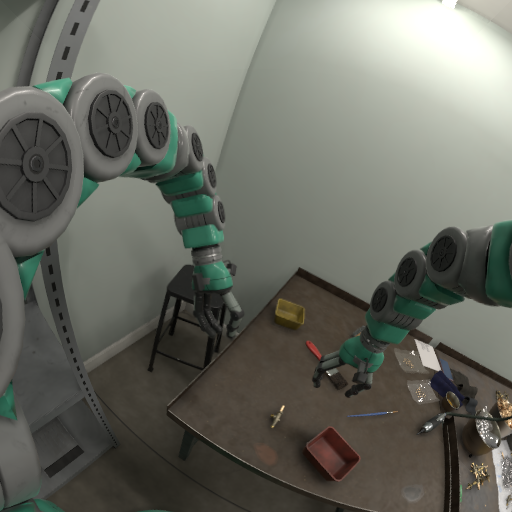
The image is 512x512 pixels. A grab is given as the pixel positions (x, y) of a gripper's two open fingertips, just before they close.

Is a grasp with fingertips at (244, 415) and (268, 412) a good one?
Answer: No

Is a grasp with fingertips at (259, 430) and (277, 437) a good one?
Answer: No

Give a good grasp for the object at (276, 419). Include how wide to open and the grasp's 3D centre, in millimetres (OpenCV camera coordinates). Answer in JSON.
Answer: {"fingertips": [[266, 413], [282, 420]], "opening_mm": 48, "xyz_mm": [48, 419, 522]}

